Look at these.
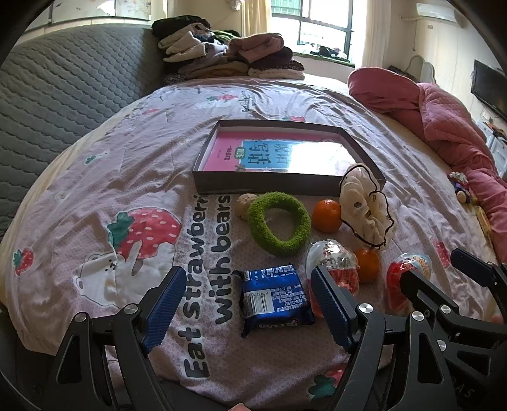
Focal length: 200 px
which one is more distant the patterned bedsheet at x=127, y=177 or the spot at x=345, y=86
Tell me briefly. Looks like the spot at x=345, y=86.
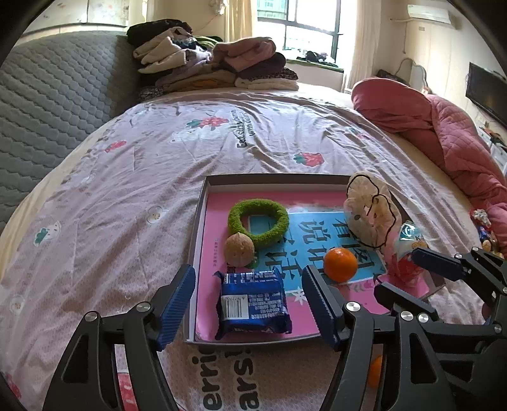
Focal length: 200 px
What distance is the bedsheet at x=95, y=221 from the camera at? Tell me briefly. I'd say 23.5 cm.
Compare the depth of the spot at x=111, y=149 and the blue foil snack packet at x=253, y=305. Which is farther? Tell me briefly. The spot at x=111, y=149 lies farther out.
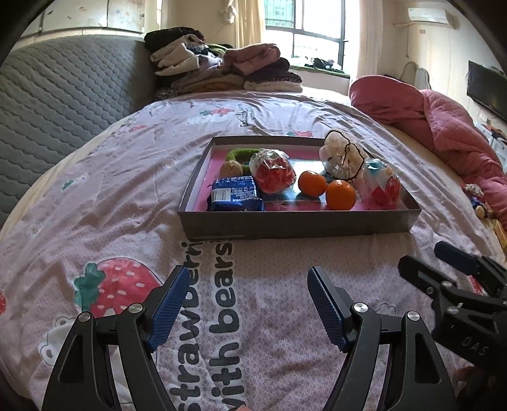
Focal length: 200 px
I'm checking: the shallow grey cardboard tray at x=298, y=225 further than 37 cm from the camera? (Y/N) N
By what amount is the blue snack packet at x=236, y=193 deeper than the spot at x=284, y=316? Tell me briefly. I'd say 7.2 cm.
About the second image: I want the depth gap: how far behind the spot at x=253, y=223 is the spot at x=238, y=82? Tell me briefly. 68.2 cm.
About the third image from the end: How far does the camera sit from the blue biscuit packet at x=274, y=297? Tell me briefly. I'd say 15.6 cm.
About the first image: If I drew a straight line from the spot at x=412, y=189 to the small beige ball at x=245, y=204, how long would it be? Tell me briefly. Approximately 33.5 cm.
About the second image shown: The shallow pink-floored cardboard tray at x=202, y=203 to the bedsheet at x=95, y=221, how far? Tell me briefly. My estimate is 18.2 cm.
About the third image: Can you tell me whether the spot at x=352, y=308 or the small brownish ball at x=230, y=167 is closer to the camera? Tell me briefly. Pretty sure it's the spot at x=352, y=308.
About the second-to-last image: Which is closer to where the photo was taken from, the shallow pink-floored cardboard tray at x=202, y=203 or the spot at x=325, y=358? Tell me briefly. the spot at x=325, y=358
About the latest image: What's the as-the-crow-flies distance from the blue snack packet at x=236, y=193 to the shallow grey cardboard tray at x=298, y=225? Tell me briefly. My estimate is 7.4 cm.
